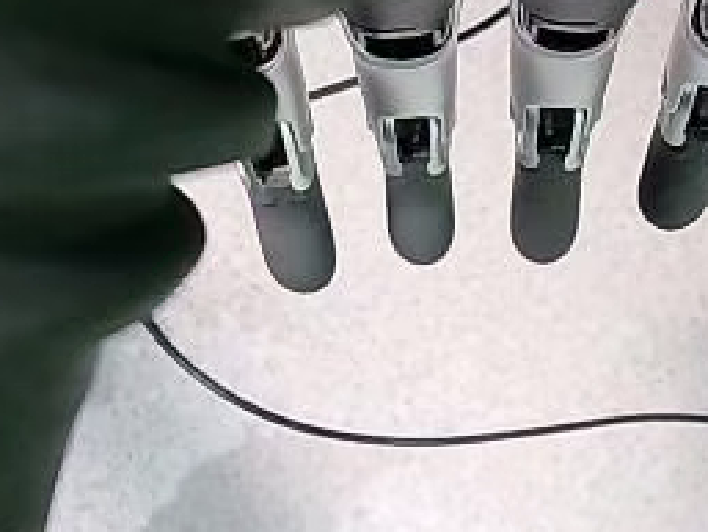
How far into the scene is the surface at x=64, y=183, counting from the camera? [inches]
Estimated at 1.9 in.
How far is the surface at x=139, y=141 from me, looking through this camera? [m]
I'd estimate 0.050 m.
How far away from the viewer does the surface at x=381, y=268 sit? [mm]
The camera is 533 mm from the surface at x=381, y=268.
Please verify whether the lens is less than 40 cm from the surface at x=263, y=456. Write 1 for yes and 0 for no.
0
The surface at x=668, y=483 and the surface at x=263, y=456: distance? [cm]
It's about 24.1 cm.
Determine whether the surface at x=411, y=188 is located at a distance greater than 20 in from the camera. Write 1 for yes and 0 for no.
0
